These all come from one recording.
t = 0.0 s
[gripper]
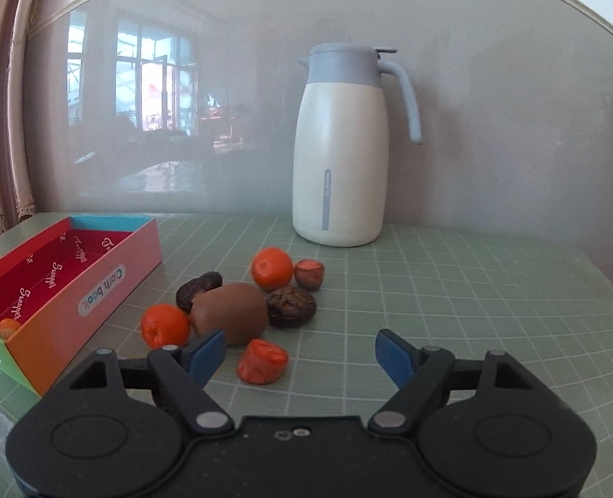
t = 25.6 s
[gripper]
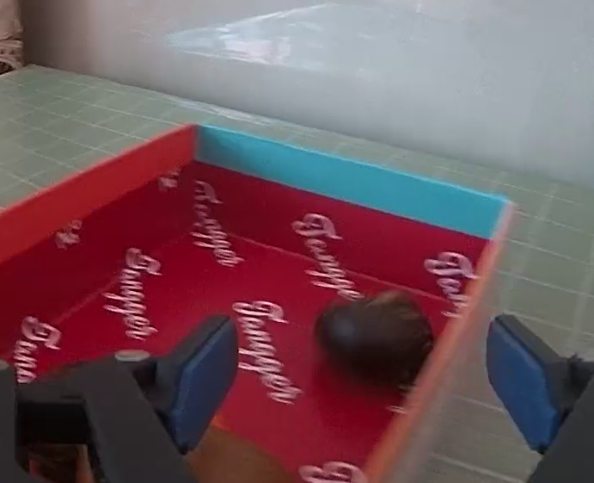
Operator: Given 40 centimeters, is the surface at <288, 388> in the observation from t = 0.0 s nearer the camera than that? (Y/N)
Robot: Y
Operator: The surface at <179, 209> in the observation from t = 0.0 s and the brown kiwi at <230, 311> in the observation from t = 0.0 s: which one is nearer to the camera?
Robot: The brown kiwi at <230, 311> in the observation from t = 0.0 s
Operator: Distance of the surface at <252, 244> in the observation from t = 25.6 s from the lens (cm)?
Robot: 32.0 centimeters
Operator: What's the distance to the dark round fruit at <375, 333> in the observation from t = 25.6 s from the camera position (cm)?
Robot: 22.6 centimeters
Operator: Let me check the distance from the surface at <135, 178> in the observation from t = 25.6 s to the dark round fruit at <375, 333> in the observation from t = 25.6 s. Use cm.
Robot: 13.2 centimeters
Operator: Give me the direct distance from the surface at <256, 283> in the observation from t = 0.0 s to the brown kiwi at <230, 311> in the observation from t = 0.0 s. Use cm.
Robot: 8.1 centimeters
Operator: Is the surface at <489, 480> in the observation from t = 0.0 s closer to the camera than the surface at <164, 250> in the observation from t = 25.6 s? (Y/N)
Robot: Y
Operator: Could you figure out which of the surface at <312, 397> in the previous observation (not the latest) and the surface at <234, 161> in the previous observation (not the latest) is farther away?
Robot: The surface at <234, 161> in the previous observation (not the latest)
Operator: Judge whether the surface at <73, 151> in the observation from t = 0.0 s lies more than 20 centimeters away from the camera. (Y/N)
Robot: Y
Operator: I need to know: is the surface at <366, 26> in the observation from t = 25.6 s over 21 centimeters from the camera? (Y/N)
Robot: Y
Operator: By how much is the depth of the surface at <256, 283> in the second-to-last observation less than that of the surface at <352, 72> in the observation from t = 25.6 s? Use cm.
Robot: 21.2 centimeters
